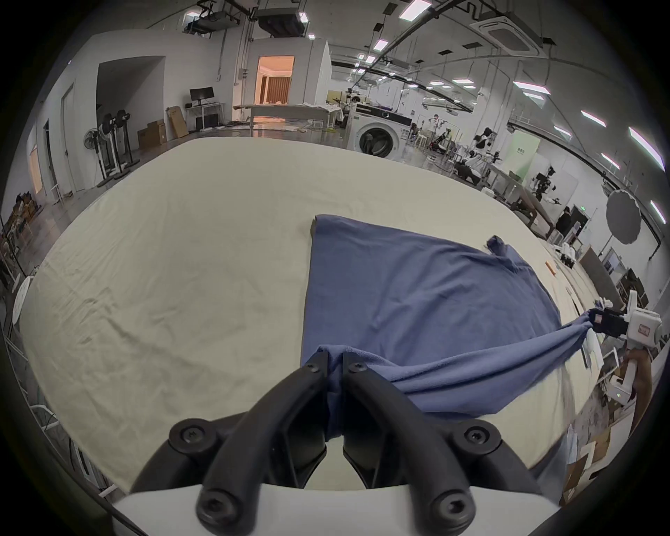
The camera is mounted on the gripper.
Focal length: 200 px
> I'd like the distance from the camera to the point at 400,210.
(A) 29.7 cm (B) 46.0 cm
(B) 46.0 cm
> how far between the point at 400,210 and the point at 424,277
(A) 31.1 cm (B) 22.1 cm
(B) 22.1 cm
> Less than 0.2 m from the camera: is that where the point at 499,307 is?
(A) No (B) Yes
(A) No
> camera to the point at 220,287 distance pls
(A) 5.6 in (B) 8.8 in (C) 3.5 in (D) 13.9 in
(B) 8.8 in
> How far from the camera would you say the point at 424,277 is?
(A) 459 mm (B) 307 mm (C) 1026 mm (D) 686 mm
(B) 307 mm
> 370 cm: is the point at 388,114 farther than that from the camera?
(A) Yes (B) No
(B) No
